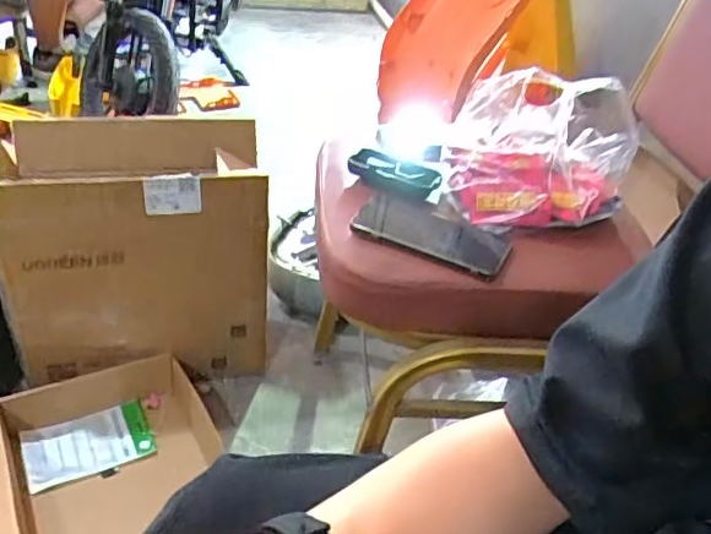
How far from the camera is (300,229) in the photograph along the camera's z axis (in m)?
1.517

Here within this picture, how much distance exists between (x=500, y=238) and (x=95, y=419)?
0.746 meters

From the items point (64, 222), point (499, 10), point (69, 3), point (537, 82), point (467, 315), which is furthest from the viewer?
point (69, 3)

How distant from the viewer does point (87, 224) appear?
0.971 metres

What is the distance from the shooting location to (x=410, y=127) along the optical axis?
1.733 m

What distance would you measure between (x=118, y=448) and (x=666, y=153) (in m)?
1.012

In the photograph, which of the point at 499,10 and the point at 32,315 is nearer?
the point at 32,315

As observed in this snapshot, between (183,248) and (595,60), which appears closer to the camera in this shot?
(183,248)

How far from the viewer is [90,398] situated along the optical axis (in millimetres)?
1117

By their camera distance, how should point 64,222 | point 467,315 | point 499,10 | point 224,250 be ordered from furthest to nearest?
point 499,10 > point 224,250 > point 64,222 > point 467,315

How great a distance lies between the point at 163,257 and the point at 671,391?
2.727 feet

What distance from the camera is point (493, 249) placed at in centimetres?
74.2

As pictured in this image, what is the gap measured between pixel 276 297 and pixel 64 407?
46.0 cm

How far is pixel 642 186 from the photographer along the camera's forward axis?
45.04 inches

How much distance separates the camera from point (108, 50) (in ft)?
6.120

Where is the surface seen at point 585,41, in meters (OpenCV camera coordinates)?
(0.513, -0.504, 1.530)

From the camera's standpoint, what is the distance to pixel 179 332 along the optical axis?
3.752 ft

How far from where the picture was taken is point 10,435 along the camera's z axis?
1.007 m

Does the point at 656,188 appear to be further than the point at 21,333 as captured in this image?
Yes

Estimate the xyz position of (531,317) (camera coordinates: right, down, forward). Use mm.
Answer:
(180, 52, 704)

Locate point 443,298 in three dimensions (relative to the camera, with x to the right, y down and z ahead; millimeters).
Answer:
(89, 32, 694)

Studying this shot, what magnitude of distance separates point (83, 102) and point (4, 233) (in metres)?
1.203

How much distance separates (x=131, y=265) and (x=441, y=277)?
0.551 meters
